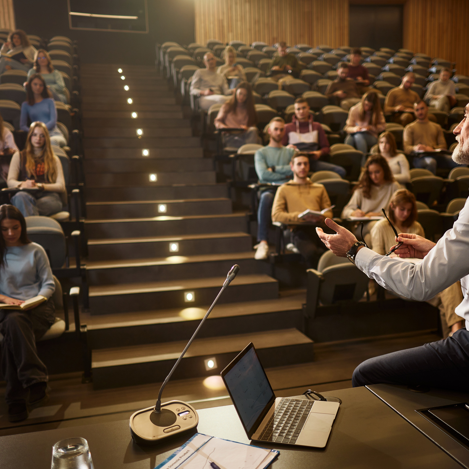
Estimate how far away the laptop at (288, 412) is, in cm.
114.7
